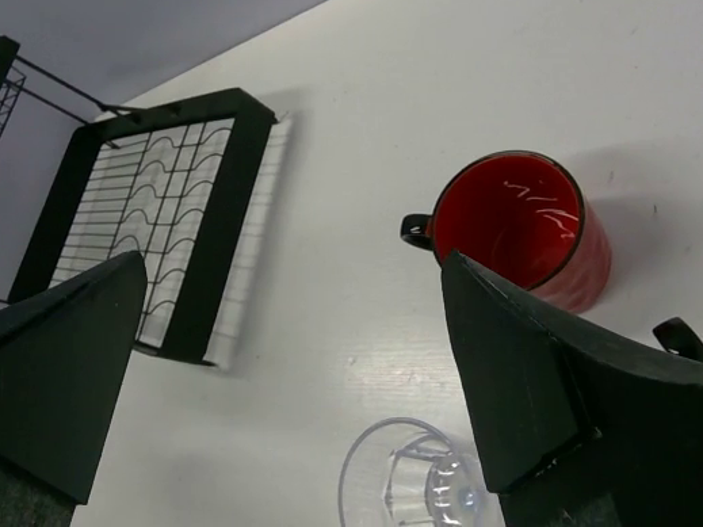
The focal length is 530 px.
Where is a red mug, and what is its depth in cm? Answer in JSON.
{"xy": [514, 212], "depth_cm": 36.7}
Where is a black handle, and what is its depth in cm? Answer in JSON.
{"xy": [415, 222], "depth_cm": 35.1}
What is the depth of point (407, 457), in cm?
37.2
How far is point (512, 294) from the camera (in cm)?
10.8
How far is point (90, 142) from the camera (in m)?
0.84
